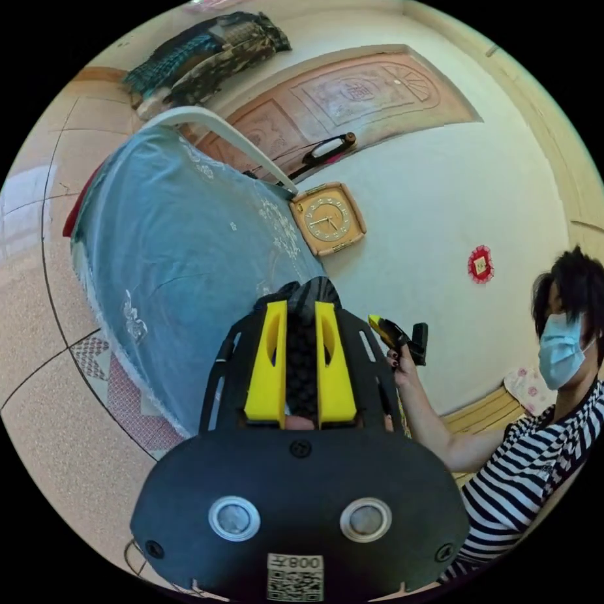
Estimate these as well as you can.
Of the point at column 272, row 408 and the point at column 359, row 289, the one nearer the lens is the point at column 272, row 408.
Along the camera's viewing axis, the point at column 366, row 391 is 3 inches out.
Given the point at column 344, row 421 and the point at column 447, row 325, the farther one from the lens is the point at column 447, row 325.
The point at column 415, row 203 sits 33 inches from the camera.
The camera sees the point at column 274, row 286 at a depth of 17 inches.
The point at column 272, row 408 lies at a distance from the point at column 359, row 289 of about 43 inches.
